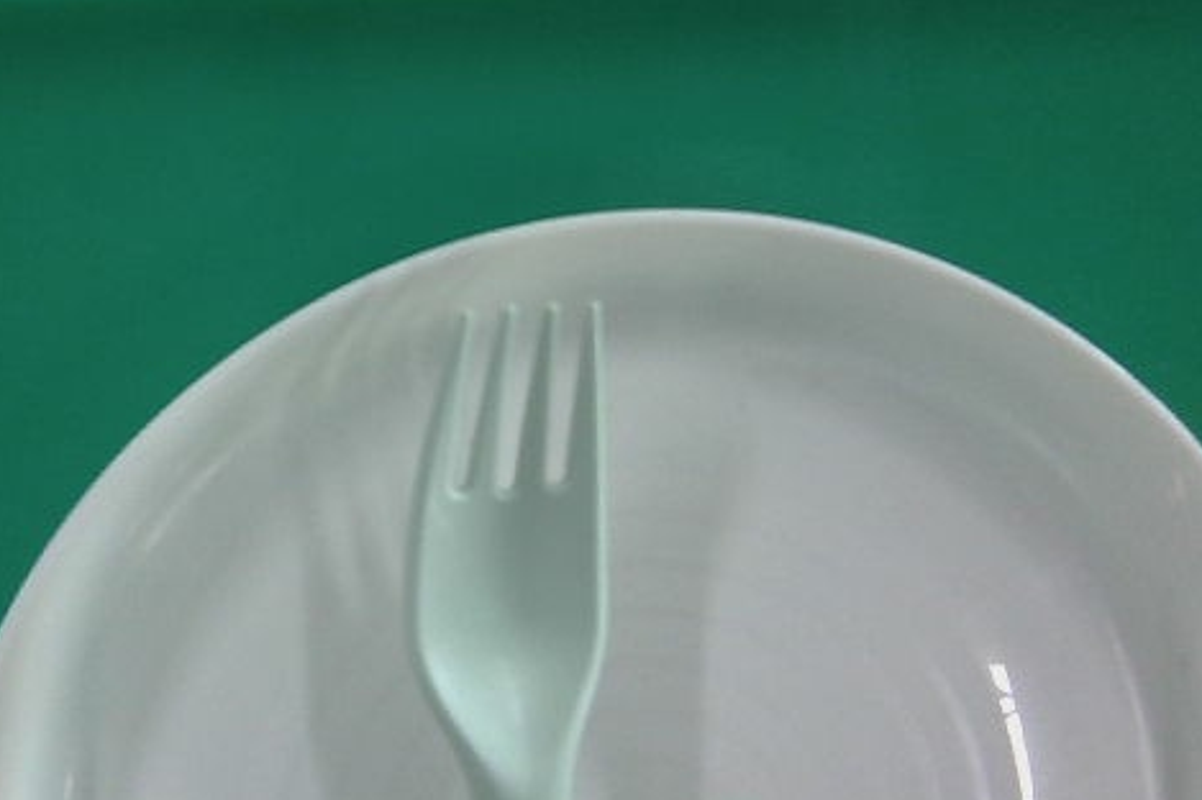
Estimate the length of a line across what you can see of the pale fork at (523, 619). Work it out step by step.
Physical size ≈ 2.6 cm
Opposite edges: (411, 619), (606, 619)
Size in pixels = 606 - 411 = 195 px
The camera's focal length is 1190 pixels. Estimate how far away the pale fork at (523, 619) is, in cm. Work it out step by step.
Distance = focal length * physical size / size in pixels = 1190 * 2.6 / 195 = 15.9 cm
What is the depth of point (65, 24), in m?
0.165
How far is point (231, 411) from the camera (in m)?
0.149
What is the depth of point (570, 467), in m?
0.160
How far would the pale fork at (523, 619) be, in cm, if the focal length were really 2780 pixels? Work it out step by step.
Distance = focal length * physical size / size in pixels = 2780 * 2.6 / 195 = 37.1 cm
